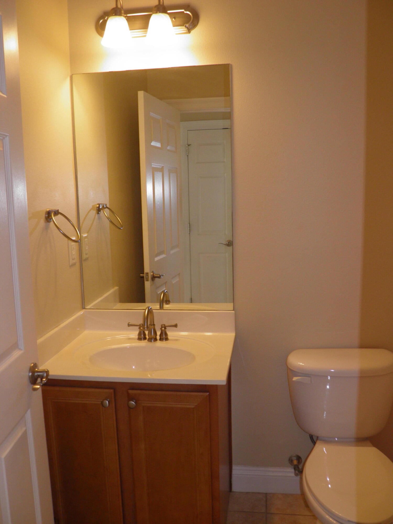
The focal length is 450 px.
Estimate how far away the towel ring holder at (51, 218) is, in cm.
178.8
